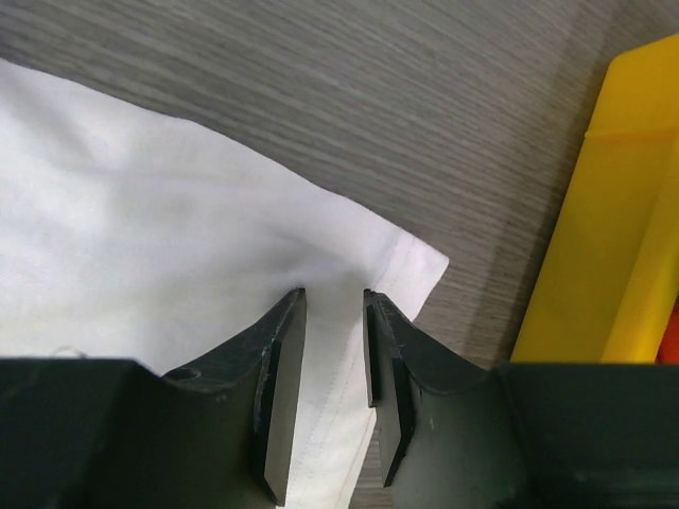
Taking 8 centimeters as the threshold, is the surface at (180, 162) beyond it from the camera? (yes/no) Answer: yes
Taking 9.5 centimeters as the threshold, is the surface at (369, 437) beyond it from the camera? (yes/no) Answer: yes
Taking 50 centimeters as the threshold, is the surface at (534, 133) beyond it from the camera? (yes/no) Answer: no
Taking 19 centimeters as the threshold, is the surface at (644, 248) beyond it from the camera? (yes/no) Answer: no
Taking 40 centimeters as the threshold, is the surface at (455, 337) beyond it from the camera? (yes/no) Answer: no
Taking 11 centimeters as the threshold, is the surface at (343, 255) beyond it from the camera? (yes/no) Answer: yes
